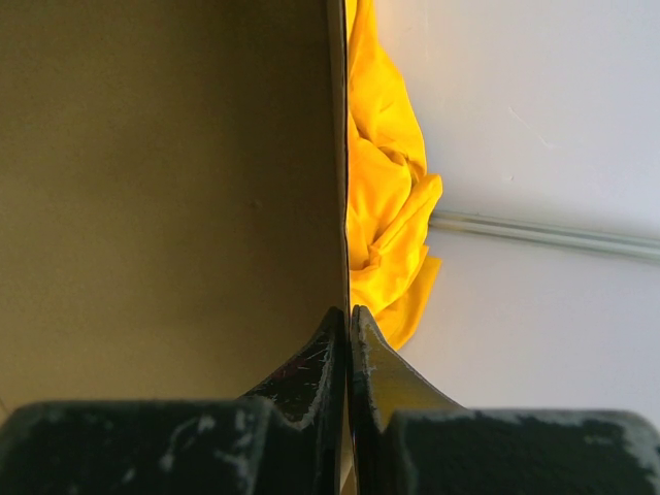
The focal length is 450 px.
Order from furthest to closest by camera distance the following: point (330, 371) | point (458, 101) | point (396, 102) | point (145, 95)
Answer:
point (458, 101) > point (396, 102) > point (145, 95) > point (330, 371)

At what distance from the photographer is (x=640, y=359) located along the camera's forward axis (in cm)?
60.6

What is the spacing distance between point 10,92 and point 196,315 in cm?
11.8

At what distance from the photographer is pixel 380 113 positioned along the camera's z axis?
56.8 cm

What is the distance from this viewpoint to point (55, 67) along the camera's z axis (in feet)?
0.599

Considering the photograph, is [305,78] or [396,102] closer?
[305,78]

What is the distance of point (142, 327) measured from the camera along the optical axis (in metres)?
0.220

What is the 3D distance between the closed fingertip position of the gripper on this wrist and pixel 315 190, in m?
0.051

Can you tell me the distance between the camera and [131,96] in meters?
0.185

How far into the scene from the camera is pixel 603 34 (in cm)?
48.8

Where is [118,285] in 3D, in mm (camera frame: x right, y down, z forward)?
(-100, 18, 217)

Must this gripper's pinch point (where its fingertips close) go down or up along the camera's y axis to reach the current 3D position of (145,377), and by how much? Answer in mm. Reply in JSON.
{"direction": "down", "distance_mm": 44}

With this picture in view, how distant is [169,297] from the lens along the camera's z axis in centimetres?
21.4

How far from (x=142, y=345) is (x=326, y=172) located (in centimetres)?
13.0

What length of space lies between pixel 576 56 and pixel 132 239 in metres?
0.547

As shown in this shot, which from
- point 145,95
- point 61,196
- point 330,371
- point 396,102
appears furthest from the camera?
point 396,102

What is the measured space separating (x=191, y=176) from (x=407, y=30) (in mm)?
484

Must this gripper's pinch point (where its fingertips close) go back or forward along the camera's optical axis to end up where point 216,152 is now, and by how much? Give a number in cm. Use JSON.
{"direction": "forward", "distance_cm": 3.8}

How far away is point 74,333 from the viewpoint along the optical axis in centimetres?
22.8

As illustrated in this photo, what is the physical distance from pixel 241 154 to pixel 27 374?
0.166 m

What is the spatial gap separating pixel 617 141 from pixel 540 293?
25.8 centimetres

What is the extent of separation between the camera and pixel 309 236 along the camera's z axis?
0.180 meters

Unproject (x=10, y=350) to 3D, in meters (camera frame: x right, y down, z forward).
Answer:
(-0.159, 0.051, 0.231)

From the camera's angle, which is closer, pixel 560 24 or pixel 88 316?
pixel 88 316

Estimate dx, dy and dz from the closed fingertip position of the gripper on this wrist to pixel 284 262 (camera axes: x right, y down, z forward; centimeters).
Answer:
(-2.6, -1.5, 4.1)

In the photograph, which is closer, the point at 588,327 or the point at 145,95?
the point at 145,95

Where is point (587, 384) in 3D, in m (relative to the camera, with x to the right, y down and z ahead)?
(0.366, 0.195, 0.604)
